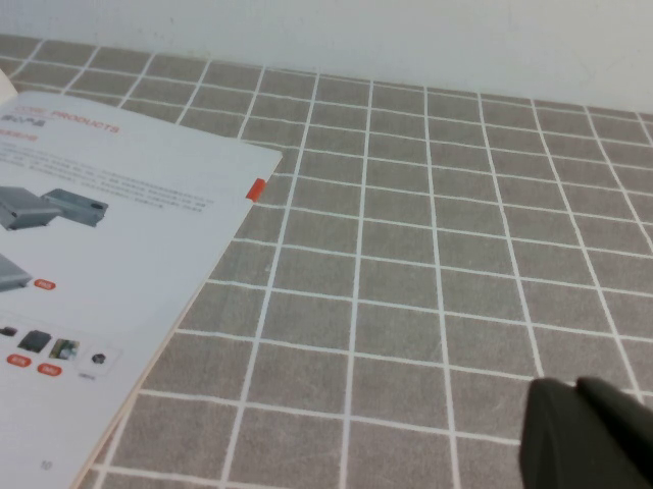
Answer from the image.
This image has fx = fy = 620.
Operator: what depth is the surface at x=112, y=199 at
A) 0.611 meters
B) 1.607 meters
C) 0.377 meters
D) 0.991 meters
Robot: C
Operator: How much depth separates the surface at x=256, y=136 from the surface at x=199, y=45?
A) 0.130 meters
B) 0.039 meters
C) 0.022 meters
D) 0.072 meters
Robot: D
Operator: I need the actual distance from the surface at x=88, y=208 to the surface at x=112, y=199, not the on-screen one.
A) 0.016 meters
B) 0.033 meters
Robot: A
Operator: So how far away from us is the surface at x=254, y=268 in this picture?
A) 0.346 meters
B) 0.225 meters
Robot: A
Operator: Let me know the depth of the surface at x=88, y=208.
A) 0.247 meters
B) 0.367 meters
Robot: B
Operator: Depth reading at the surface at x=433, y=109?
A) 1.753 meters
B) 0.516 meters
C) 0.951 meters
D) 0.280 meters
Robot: B
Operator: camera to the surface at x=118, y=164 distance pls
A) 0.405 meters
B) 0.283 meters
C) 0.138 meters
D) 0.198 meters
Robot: A
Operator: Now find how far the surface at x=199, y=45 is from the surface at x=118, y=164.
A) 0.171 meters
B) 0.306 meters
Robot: A
